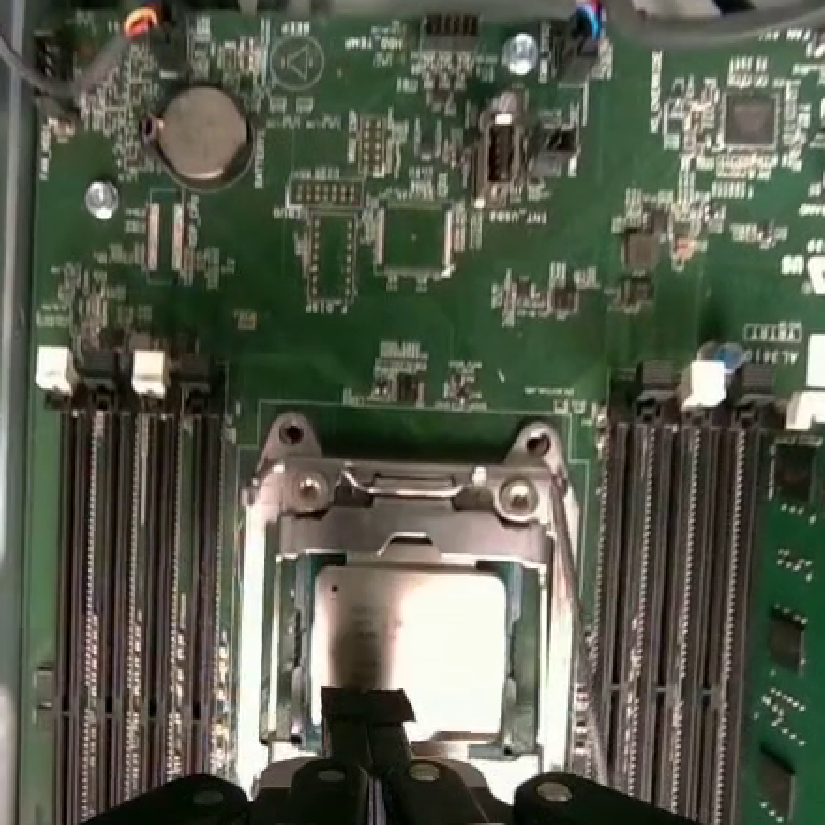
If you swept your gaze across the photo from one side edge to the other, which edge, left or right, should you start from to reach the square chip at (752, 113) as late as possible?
Left.
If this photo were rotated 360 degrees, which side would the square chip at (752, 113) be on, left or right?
Right.
